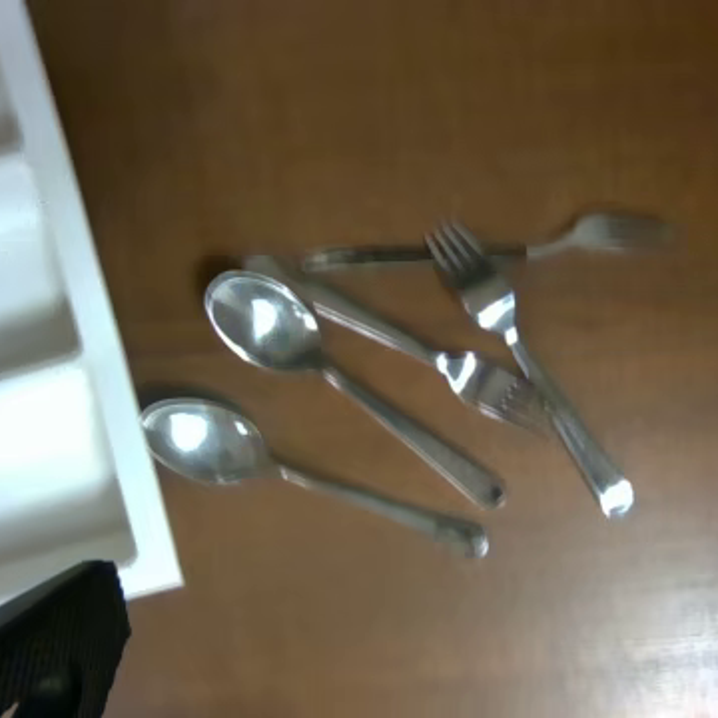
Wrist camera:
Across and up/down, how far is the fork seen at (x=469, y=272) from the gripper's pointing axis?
Right 2.2 cm, down 3.5 cm
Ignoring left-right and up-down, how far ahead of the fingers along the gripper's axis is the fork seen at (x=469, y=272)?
27.4 cm
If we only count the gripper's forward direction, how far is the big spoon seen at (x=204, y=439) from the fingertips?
22.5 cm
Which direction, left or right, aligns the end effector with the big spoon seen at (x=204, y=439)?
Left
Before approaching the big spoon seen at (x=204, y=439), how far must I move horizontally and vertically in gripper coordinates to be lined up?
Left 12.1 cm, down 11.4 cm
